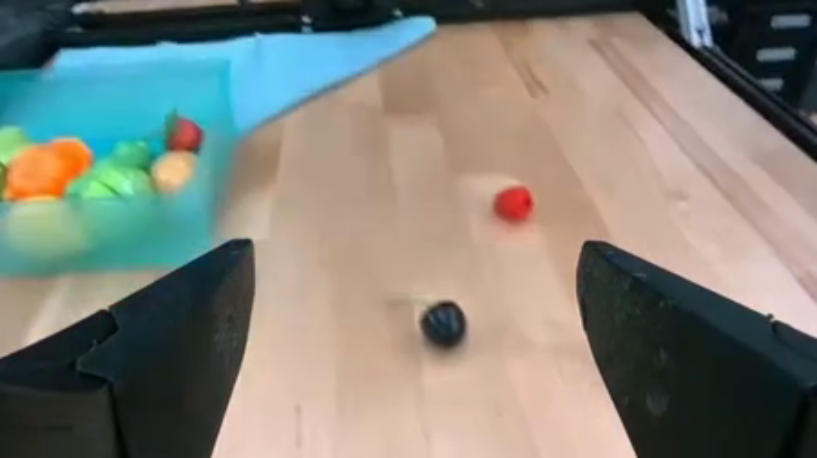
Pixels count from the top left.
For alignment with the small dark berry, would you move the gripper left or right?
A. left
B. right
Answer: B
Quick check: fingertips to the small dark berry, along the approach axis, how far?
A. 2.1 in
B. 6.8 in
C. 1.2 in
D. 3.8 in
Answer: B
